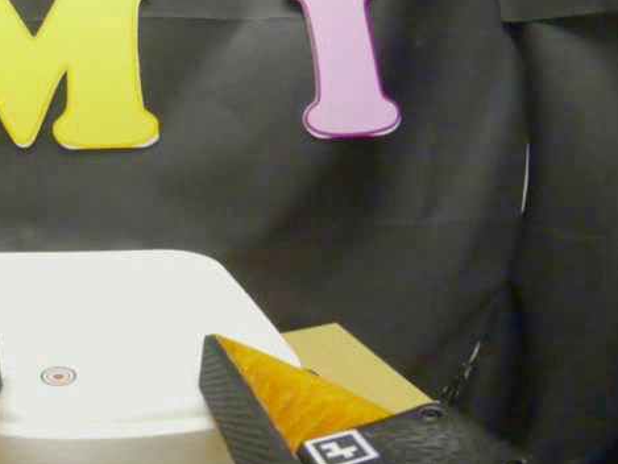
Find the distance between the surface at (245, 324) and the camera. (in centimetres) 21.8 centimetres.
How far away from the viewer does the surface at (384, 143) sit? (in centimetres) 66.1 centimetres.
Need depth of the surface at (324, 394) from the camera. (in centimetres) 12.5 centimetres.
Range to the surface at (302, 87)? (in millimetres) 578 millimetres.
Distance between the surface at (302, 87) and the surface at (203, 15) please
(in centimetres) 18.2 centimetres.
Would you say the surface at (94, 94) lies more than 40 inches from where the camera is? No.
